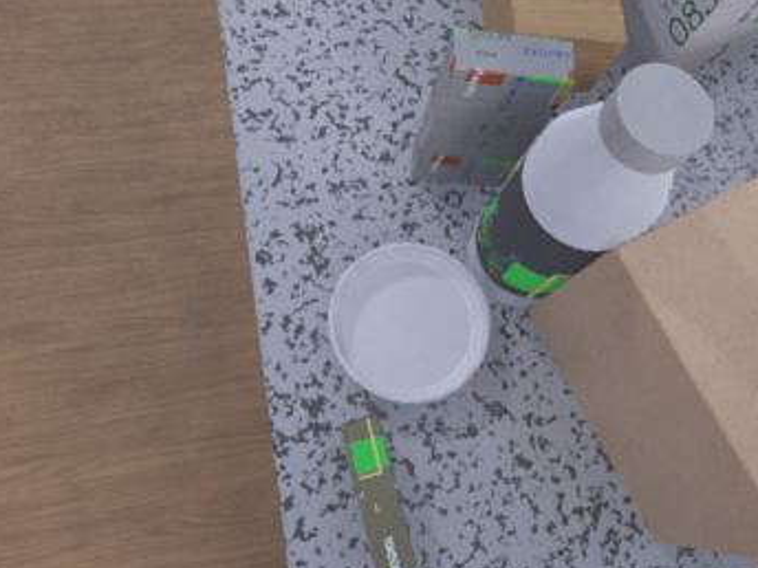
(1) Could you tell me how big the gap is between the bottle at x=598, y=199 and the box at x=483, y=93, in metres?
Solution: 0.011
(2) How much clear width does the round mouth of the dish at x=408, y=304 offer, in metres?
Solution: 0.068
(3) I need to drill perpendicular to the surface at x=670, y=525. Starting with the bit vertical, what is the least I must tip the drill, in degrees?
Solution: 90
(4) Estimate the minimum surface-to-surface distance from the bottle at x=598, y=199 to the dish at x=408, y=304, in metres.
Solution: 0.004
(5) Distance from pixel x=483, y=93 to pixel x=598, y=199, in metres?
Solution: 0.066
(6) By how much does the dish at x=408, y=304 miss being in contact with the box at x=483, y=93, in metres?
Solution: 0.036
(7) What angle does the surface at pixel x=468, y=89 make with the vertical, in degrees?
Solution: 0
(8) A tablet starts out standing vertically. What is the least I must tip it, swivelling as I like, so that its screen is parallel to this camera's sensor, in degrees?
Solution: 73
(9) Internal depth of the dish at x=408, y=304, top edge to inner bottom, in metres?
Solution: 0.009
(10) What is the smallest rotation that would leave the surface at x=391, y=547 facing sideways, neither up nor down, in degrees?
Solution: 90
